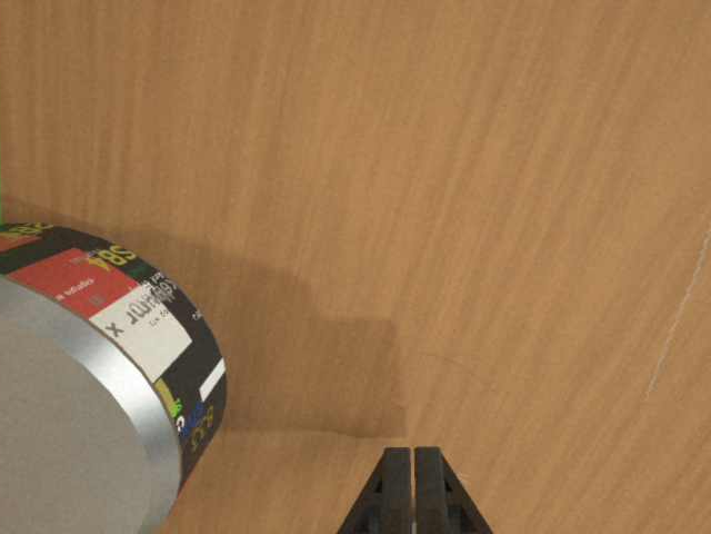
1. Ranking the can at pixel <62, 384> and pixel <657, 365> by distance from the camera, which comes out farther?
The more distant is pixel <657, 365>.
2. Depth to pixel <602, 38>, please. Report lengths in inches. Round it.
3 inches from the camera.
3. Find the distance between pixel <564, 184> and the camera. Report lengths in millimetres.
It's 93 millimetres away.
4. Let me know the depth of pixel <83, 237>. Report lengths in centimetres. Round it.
I'd say 10 centimetres.
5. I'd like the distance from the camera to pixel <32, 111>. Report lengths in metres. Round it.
Somewhere near 0.10 metres.
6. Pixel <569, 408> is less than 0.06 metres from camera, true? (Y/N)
N
